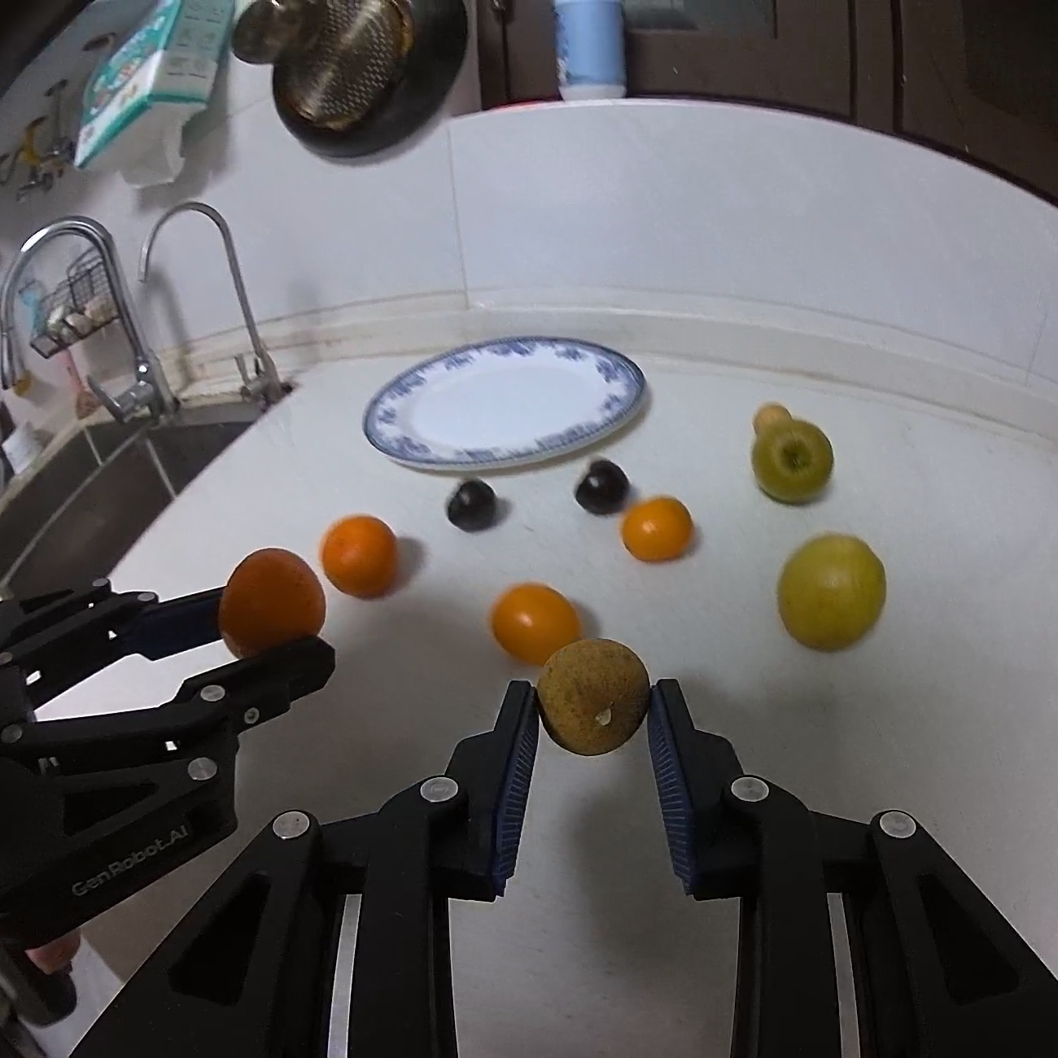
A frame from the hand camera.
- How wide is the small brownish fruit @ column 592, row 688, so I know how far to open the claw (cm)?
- 2.5cm
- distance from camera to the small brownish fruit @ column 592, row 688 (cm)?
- 10.8cm
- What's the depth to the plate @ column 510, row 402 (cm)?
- 36.8cm
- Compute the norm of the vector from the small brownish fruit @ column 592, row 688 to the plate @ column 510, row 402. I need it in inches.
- 12.0in
